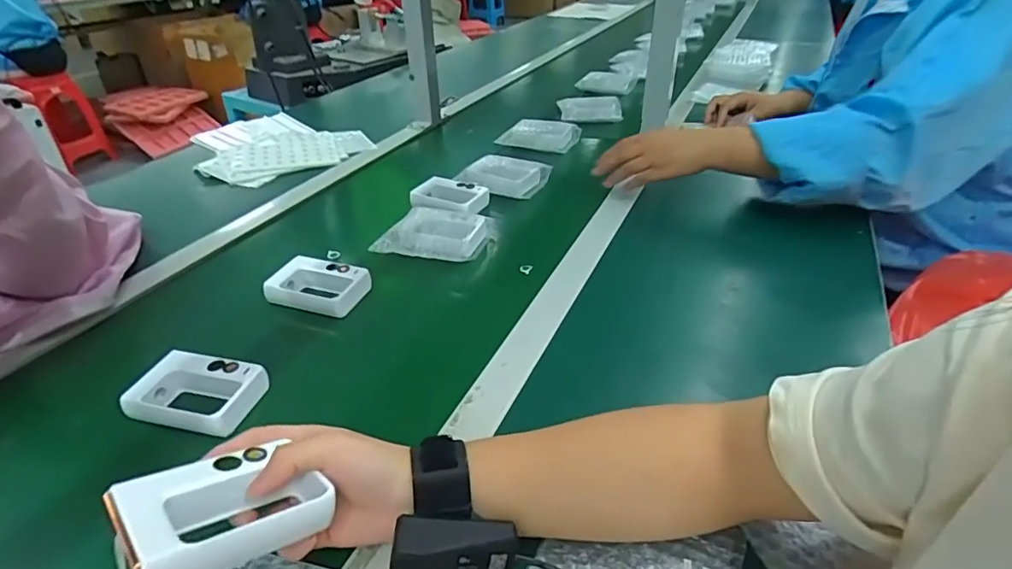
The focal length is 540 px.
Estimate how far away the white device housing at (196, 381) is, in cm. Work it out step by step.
Edges: (119, 404), (269, 380)
Actual size ≈ 13.0 cm
Apparent size = sqrt((269 - 119)^2 + (404 - 380)^2) = 152 px
Depth = focal length * actual size / apparent size = 540 * 13.0 / 152 = 46.2 cm
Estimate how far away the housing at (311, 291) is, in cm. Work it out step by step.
Edges: (269, 277), (364, 297)
Actual size ≈ 10.6 cm
Apparent size = sqrt((364 - 269)^2 + (297 - 277)^2) = 97 px
Depth = focal length * actual size / apparent size = 540 * 10.6 / 97 = 59.0 cm
